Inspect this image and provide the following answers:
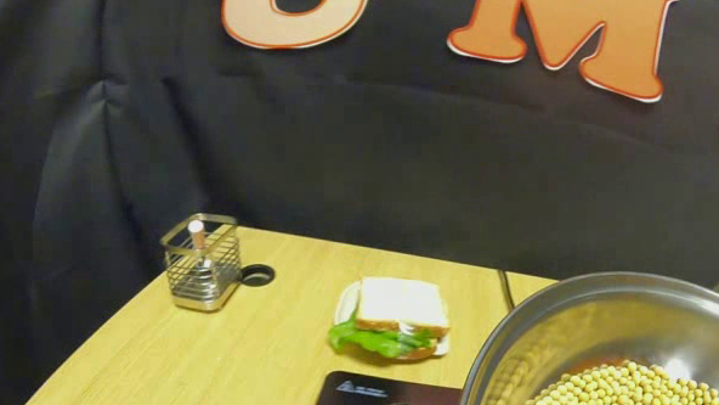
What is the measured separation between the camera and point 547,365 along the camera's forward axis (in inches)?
7.42

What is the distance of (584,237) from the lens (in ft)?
1.943

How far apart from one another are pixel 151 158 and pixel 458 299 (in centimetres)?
62.0

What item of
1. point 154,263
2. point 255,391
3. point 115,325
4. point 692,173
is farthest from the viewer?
point 154,263

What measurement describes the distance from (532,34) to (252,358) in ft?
1.992

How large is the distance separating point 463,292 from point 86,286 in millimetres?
655

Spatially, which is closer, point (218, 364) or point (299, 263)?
point (218, 364)

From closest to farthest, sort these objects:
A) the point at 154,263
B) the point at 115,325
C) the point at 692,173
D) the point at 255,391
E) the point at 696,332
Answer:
1. the point at 696,332
2. the point at 255,391
3. the point at 115,325
4. the point at 692,173
5. the point at 154,263

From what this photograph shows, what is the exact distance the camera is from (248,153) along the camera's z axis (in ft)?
2.256

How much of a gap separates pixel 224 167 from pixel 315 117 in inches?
8.59

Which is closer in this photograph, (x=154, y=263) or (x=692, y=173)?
(x=692, y=173)

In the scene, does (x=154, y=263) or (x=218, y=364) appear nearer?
(x=218, y=364)

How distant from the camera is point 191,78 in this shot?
0.643m

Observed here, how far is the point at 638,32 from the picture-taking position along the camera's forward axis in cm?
43.2

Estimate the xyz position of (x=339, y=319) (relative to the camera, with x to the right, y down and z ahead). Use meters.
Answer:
(-0.025, 0.152, 0.429)

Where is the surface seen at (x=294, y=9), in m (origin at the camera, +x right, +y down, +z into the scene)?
(-0.112, -0.361, 0.552)

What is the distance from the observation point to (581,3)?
44.3 centimetres

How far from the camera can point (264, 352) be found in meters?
0.373

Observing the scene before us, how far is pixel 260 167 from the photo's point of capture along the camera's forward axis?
69.3 cm

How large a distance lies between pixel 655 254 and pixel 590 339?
539 mm

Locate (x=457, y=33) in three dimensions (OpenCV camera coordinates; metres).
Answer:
(0.133, -0.291, 0.513)

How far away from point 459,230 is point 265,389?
0.449 metres

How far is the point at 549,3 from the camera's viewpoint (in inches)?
18.06
